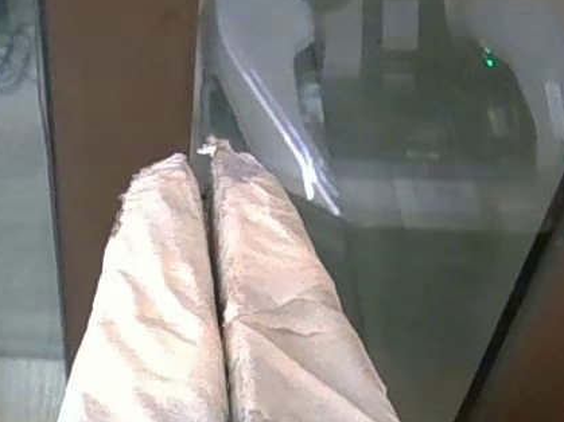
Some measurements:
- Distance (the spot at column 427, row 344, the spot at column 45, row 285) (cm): 32.9
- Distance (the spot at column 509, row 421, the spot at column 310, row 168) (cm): 41.7
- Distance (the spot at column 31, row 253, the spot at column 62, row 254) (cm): 6.5
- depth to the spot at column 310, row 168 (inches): 23.1
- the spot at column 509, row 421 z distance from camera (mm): 876
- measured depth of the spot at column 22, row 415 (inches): 30.1
